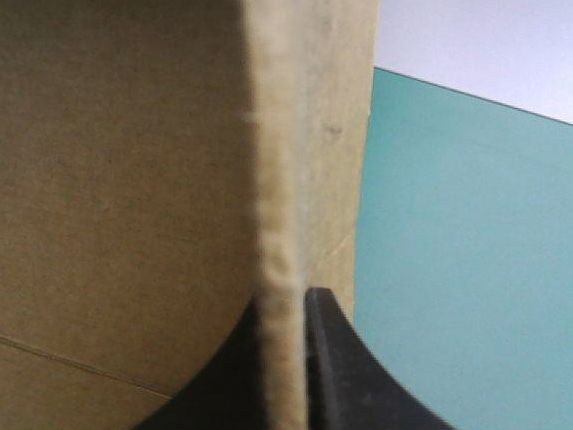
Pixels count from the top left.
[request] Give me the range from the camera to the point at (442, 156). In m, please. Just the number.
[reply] 0.453
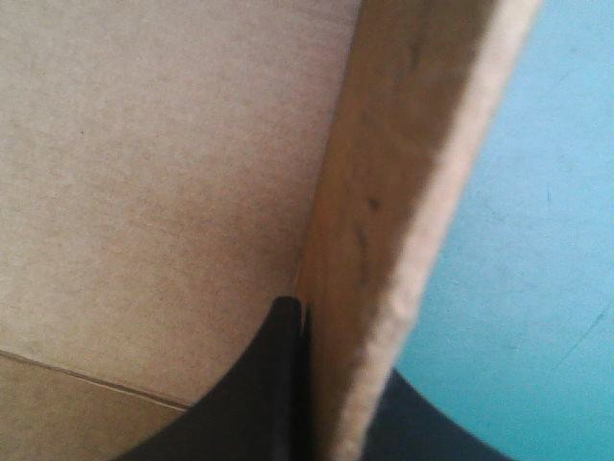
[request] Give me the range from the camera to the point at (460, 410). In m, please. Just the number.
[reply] 0.203
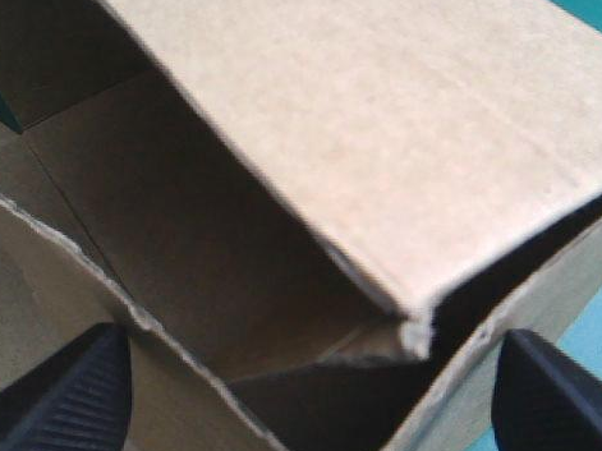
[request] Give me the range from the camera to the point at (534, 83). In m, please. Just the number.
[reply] 0.132
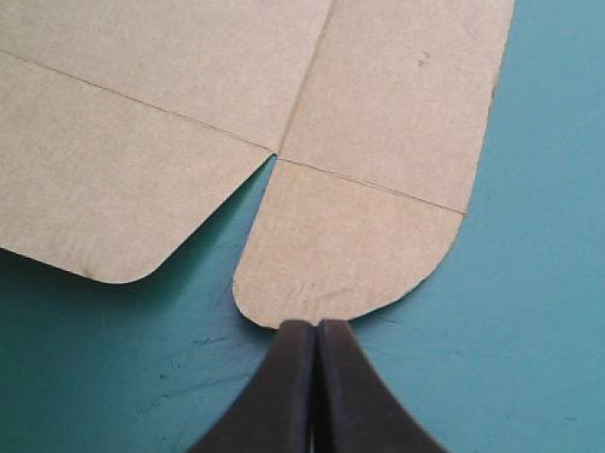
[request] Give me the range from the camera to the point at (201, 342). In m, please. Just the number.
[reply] 0.199
